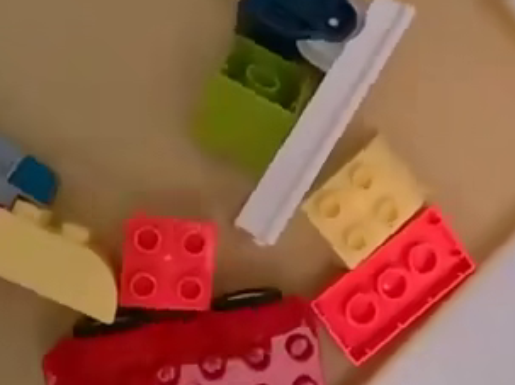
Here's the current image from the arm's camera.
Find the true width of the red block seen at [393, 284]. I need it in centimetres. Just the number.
3.2

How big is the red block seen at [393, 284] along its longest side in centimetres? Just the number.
6.5

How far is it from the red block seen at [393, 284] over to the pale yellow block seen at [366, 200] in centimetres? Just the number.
3.6

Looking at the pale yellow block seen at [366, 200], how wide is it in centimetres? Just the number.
3.2

